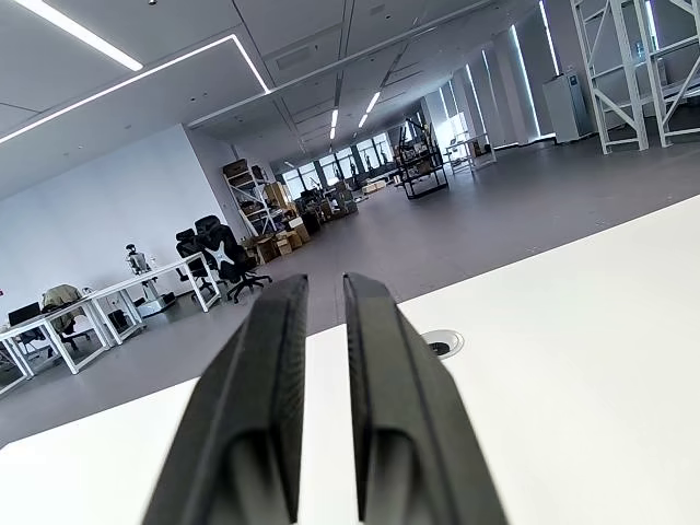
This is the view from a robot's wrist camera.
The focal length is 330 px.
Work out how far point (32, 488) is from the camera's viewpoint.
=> 451 millimeters
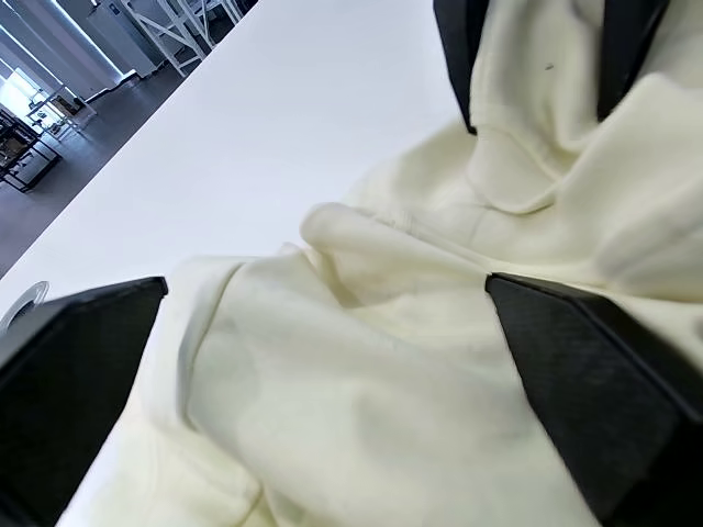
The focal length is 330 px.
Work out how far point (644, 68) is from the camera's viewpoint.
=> 95 millimeters
